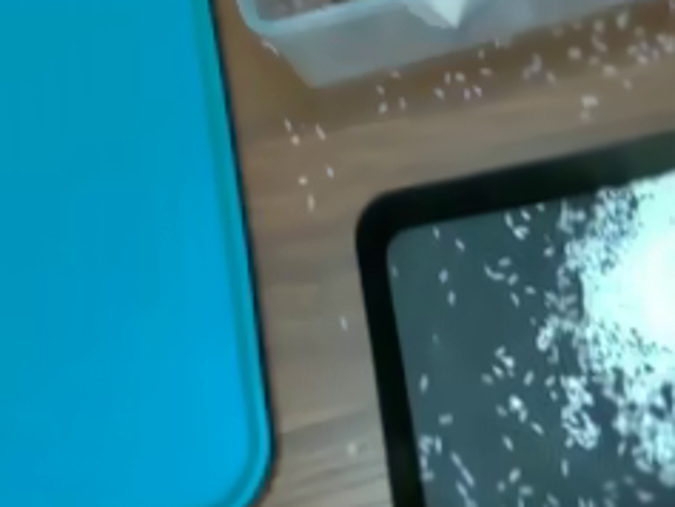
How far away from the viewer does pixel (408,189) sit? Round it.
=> about 0.50 m
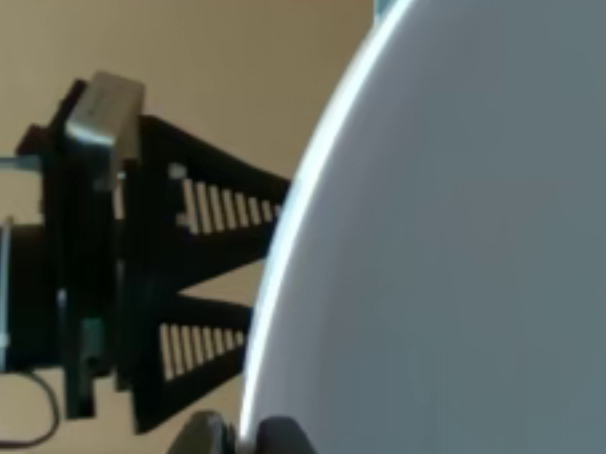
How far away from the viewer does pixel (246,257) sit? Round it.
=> about 0.32 m
